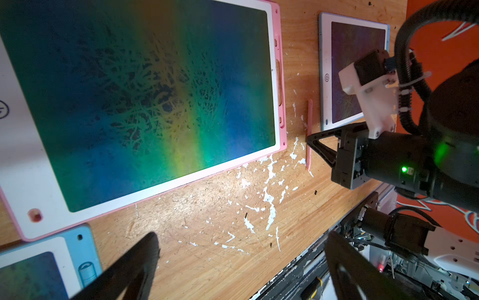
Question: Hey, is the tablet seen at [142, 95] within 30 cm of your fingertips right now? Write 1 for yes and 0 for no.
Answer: 1

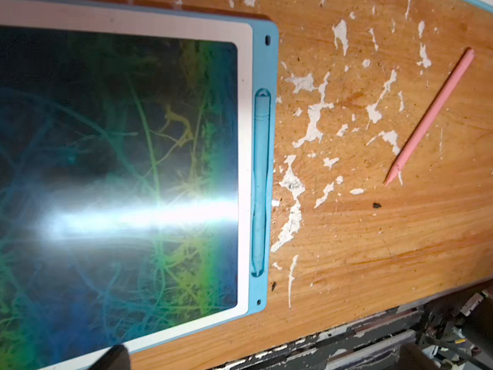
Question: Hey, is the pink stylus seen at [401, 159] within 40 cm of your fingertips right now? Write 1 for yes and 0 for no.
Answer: 1

